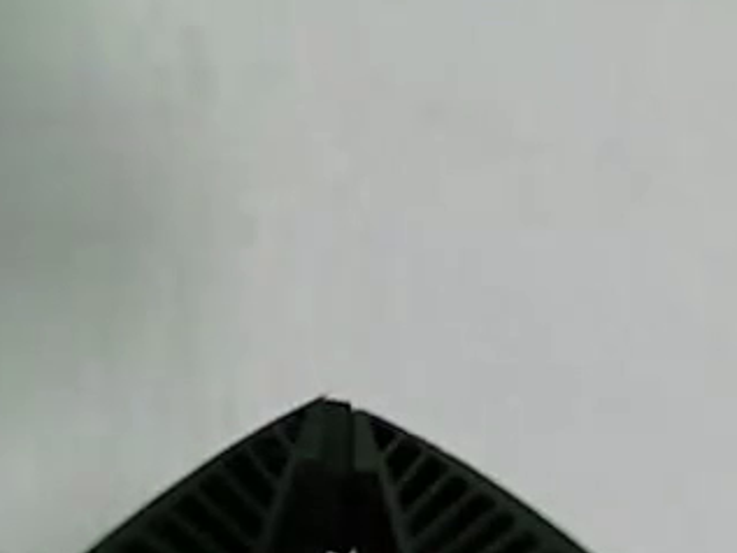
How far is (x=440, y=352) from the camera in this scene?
19.0 cm

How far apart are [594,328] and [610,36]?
5.2cm

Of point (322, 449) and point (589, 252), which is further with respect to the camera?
point (589, 252)

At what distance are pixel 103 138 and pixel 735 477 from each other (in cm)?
13.0

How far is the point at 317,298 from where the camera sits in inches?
7.58

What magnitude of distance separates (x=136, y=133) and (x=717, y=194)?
106 mm

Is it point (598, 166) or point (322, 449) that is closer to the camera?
point (322, 449)

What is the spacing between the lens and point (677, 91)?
184 millimetres

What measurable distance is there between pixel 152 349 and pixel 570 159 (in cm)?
8.4

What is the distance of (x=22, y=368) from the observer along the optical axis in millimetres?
200

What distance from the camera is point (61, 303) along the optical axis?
0.651 ft

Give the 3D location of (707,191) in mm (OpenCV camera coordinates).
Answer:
(60, -15, 184)

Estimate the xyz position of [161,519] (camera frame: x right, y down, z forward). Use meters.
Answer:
(-0.021, 0.024, 0.106)

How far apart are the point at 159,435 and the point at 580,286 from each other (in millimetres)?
82

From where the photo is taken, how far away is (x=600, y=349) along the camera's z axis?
187 mm

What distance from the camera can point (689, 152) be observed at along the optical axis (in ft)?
0.603

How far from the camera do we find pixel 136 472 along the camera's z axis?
0.198 metres

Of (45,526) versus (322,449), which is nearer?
(322,449)

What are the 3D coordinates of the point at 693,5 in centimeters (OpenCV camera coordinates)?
(5.7, -4.7, 18.3)

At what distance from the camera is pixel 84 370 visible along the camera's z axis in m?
0.198

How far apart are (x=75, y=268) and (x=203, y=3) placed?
0.054m
